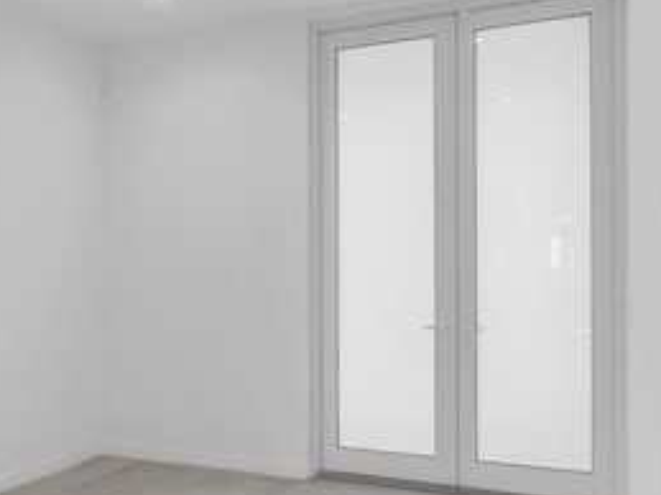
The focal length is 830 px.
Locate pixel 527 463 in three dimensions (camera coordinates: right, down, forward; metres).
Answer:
(1.11, 1.26, 5.10)

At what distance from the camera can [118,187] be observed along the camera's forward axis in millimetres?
5894

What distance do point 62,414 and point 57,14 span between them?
8.78ft

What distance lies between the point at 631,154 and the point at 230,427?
314 cm

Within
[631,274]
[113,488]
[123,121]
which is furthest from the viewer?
[123,121]

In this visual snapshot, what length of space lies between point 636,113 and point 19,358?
3.66 m

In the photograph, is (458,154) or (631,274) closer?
(631,274)

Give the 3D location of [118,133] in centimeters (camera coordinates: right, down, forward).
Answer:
(-156, -83, 589)

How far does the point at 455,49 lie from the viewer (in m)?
5.26

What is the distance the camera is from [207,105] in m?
5.66

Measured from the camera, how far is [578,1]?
5.04 metres

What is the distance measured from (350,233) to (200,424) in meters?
1.67

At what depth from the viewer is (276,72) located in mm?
5501

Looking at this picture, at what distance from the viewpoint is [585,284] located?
16.5 ft

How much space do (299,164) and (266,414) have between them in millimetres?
1661

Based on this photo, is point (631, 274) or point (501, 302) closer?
point (631, 274)

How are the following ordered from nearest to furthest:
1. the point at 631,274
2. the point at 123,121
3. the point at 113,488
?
the point at 631,274, the point at 113,488, the point at 123,121

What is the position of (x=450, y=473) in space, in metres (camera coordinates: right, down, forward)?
(0.69, 1.37, 5.19)

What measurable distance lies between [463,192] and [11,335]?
2.91 metres

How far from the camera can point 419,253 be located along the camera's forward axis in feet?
17.5

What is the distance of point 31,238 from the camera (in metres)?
5.11

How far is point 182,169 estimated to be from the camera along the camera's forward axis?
5714 mm

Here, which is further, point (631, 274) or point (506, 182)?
point (506, 182)
